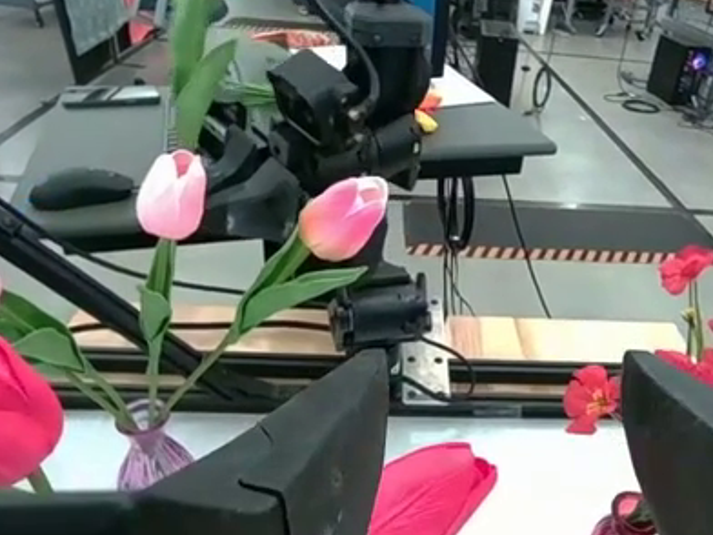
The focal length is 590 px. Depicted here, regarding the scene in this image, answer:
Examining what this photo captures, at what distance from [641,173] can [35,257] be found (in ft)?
11.450

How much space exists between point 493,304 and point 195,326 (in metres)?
1.689

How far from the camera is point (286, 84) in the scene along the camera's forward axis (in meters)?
0.386

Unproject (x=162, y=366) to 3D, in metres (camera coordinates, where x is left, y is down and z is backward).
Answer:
(0.195, 0.102, -0.639)

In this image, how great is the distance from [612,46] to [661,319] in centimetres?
452.7

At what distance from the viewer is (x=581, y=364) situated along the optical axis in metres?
0.655

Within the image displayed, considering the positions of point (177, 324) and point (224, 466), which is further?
point (177, 324)

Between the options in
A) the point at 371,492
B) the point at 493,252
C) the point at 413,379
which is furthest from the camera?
the point at 493,252

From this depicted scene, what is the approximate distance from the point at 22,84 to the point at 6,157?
1159 mm

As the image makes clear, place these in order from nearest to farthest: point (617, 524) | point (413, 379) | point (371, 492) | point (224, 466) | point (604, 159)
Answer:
point (224, 466) < point (371, 492) < point (617, 524) < point (413, 379) < point (604, 159)

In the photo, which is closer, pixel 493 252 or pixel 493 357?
pixel 493 357

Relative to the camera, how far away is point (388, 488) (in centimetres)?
18.4

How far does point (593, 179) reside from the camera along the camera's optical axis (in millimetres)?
3252

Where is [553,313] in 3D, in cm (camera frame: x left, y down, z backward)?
(-76.8, 18.0, -219.4)

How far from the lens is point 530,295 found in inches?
90.81

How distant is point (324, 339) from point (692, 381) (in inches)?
24.87

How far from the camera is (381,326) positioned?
56.9cm

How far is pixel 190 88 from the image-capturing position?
32.7 centimetres

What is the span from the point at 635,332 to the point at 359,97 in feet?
1.748

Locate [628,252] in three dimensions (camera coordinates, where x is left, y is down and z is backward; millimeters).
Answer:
(-1277, -74, -2600)

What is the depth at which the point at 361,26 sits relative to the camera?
407 millimetres

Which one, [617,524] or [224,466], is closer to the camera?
[224,466]

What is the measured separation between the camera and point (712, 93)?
4.326 metres
